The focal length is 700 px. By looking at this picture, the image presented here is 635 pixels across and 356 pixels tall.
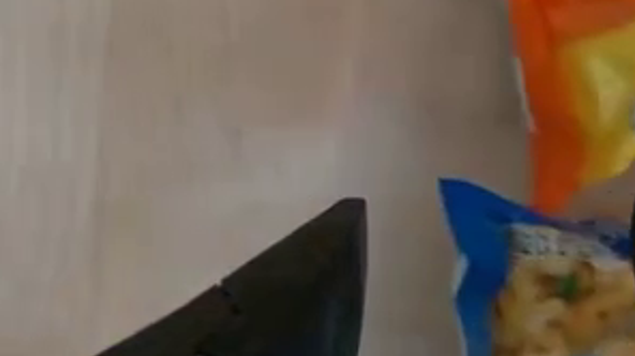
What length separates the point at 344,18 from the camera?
0.446 feet

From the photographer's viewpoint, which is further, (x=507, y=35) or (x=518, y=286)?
(x=507, y=35)

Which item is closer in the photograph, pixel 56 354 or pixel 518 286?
pixel 518 286

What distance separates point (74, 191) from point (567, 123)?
0.315 ft

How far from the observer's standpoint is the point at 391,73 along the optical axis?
14.1 cm

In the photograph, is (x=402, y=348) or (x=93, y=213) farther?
(x=402, y=348)

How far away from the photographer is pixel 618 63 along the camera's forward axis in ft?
0.363

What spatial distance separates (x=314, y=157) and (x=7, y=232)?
2.39 inches

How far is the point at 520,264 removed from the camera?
0.115 m

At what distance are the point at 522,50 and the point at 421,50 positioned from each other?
0.024 meters

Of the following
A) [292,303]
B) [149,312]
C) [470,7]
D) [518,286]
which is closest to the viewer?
[292,303]

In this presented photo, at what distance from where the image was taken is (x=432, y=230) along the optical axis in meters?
0.157

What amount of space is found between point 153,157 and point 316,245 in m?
0.066

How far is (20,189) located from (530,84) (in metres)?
0.100

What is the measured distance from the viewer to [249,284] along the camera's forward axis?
78 millimetres

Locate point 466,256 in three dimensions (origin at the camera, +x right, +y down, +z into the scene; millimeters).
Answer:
(27, 14, 125)

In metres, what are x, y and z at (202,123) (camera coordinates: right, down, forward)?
(-0.022, -0.011, 0.142)

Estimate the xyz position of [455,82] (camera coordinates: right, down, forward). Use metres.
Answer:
(0.029, -0.020, 0.143)

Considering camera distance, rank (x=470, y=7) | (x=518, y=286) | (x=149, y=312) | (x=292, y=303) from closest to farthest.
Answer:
(x=292, y=303) → (x=518, y=286) → (x=470, y=7) → (x=149, y=312)

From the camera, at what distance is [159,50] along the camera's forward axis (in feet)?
0.445

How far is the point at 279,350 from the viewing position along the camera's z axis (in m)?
0.068

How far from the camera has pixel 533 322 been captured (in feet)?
0.374

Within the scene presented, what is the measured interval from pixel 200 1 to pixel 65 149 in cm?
3.9
